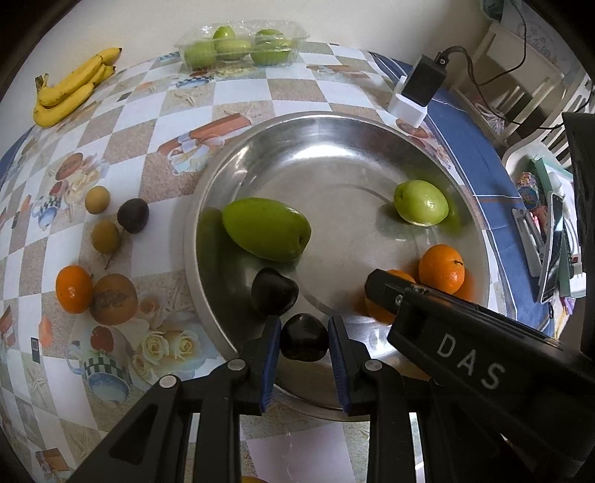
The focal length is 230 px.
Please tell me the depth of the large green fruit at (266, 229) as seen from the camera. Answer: around 13.2 centimeters
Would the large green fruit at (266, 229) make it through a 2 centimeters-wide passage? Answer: no
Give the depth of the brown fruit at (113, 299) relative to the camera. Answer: around 12.8 centimeters
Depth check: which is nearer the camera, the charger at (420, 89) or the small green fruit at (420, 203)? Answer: the small green fruit
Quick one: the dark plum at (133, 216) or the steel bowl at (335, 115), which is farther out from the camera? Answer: the steel bowl
